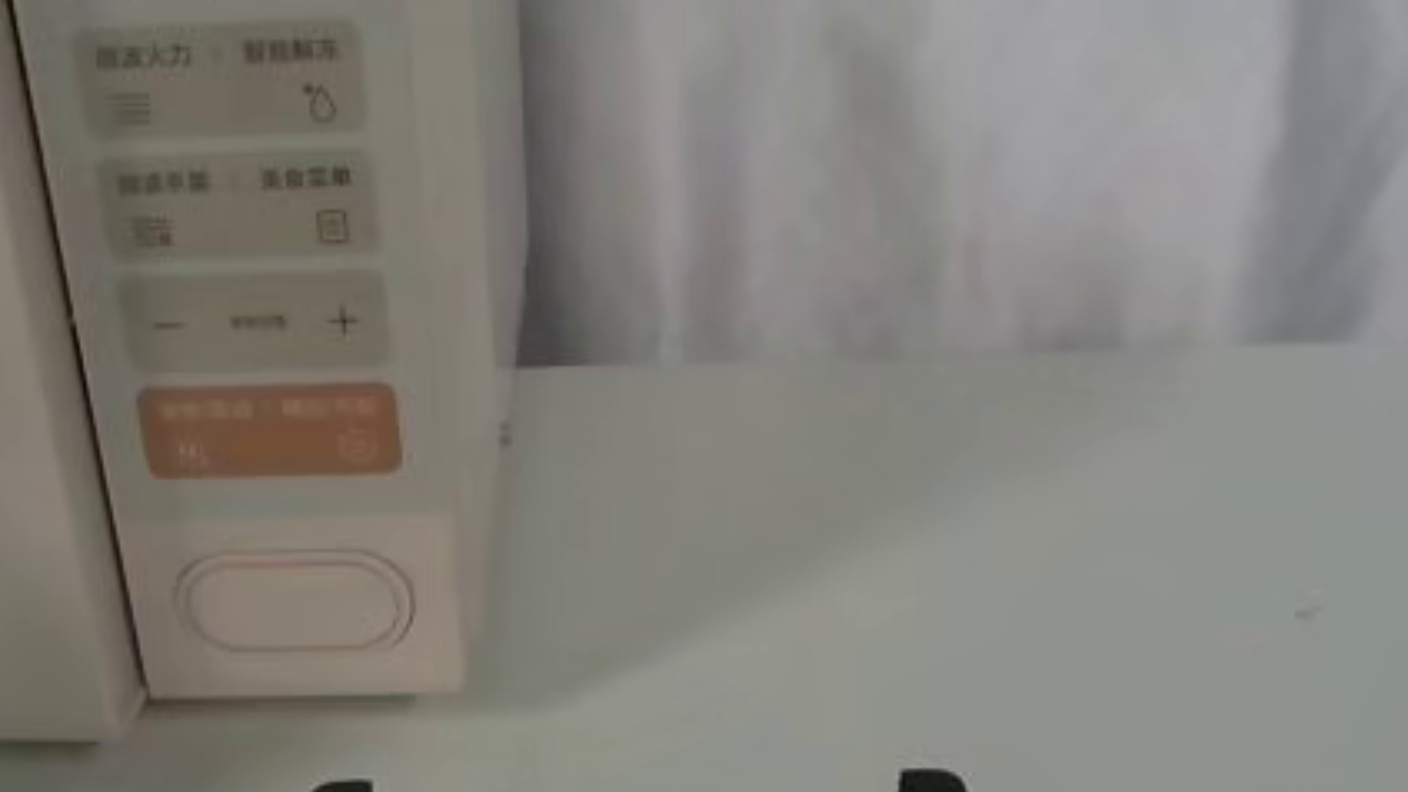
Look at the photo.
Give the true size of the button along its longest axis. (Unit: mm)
54 mm.
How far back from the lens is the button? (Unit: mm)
314 mm.
